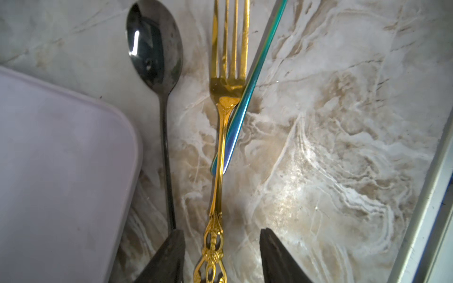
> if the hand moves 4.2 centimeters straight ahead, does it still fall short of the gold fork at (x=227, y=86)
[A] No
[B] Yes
[B] Yes
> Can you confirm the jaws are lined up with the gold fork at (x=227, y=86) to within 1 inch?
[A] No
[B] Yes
[A] No
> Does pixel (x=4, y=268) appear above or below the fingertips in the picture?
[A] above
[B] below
[B] below
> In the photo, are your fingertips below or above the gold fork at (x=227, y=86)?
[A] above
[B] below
[B] below
